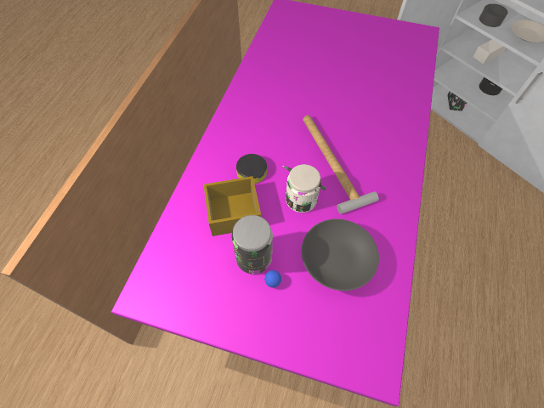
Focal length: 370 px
Could you check which is nearer to the camera, the jar at (x=252, y=244) or the hammer at (x=339, y=172)? the jar
Tell me how far it is between the can at (x=252, y=167) and the hammer at (x=339, y=172). approx. 24.1 cm
Estimate depth: the spot at pixel (x=165, y=172). approx. 129.9 cm
The spot at pixel (x=41, y=150) — depth? approx. 188.4 cm
Is the ball at (x=273, y=279) at a shallower depth than the can at (x=252, y=167)? yep
please estimate depth for the spot at pixel (x=336, y=172) approx. 101.3 cm
